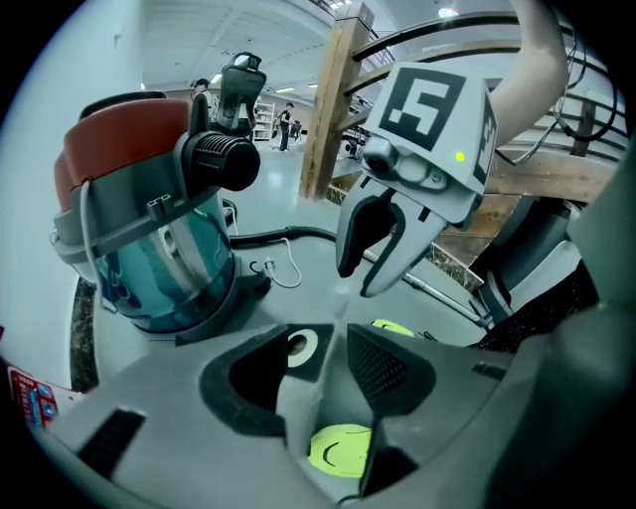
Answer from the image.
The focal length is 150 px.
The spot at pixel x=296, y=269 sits 51.3 centimeters from the camera.
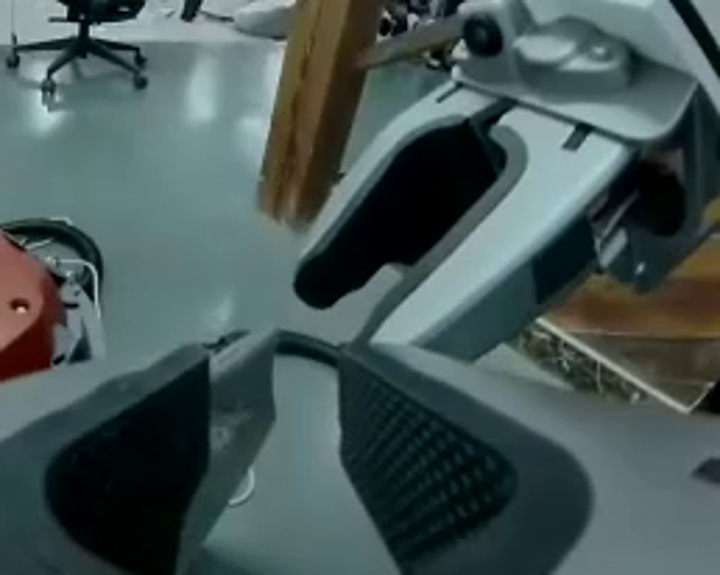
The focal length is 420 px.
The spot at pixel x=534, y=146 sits 12.8 centimeters from the camera.
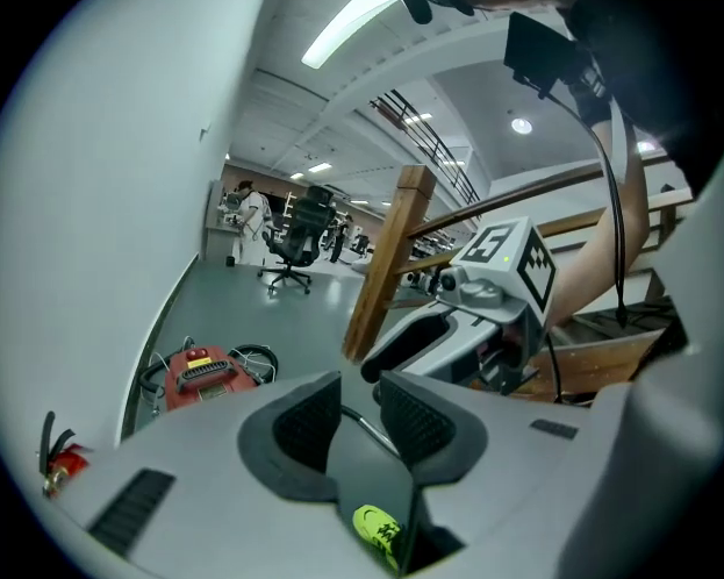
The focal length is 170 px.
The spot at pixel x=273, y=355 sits 93.5 centimeters from the camera.
